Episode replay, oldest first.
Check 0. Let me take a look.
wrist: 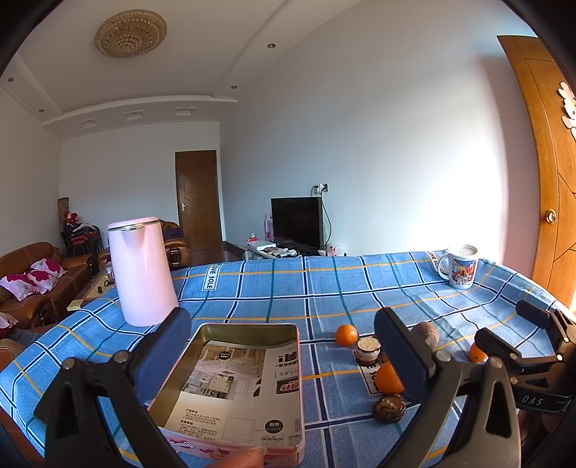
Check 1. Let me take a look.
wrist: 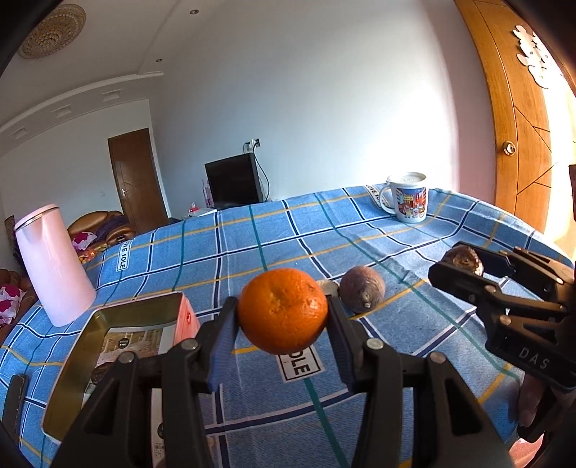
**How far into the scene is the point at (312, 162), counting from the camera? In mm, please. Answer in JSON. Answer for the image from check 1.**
{"result_mm": 1425}

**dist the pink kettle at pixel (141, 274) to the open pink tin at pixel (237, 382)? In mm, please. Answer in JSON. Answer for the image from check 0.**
{"result_mm": 274}

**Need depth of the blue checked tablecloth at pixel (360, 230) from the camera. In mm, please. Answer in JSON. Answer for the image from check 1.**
{"result_mm": 424}

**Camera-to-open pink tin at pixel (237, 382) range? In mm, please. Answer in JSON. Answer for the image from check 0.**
{"result_mm": 245}

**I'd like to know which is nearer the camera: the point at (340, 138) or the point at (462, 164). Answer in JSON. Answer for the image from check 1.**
{"result": "point at (462, 164)"}

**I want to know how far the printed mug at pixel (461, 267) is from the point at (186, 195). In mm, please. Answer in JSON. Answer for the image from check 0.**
{"result_mm": 4498}

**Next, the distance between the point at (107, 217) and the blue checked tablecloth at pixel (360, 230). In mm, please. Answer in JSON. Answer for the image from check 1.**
{"result_mm": 3924}

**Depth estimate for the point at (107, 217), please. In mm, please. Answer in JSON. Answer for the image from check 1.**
{"result_mm": 2814}

